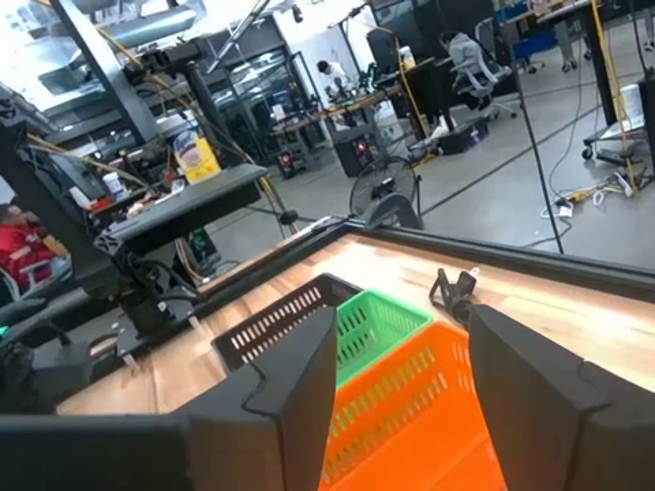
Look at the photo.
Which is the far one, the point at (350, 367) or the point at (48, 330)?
the point at (48, 330)

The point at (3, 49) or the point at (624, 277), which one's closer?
the point at (624, 277)

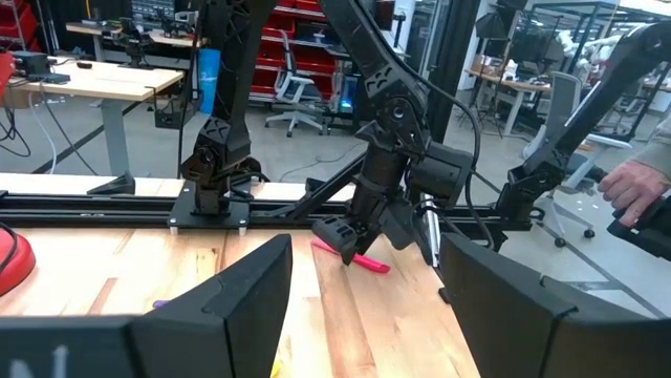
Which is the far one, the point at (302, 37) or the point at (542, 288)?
the point at (302, 37)

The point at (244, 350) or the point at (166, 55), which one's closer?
the point at (244, 350)

